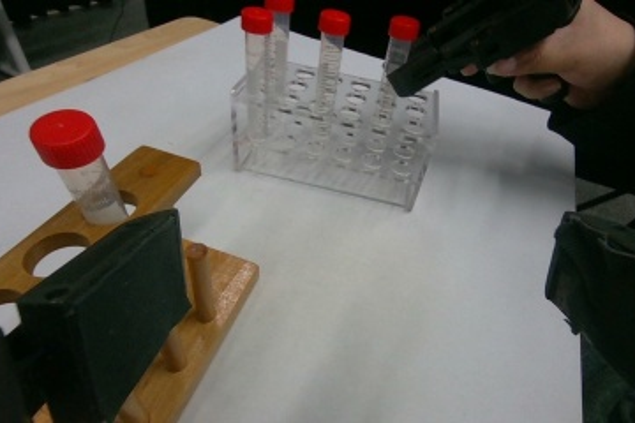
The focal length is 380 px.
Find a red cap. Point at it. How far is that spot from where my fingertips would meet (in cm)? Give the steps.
Where the fingertips would meet: at (362, 237), depth ≈ 11.4 cm
Red cap: at (64, 133), depth ≈ 13.0 cm
Ahead = object depth - fingertip depth = 13.0 - 11.4 = 1.6 cm
Right of the fingertips ≈ -10.0 cm
Down from the fingertips ≈ -3.5 cm
Distance = sqrt(ahead^2 + right^2 + down^2) = sqrt(1.6^2 + (-10.0)^2 + (-3.5)^2) = 10.7 cm
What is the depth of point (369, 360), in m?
0.223
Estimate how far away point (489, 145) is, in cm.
41.0
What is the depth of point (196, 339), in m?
0.203
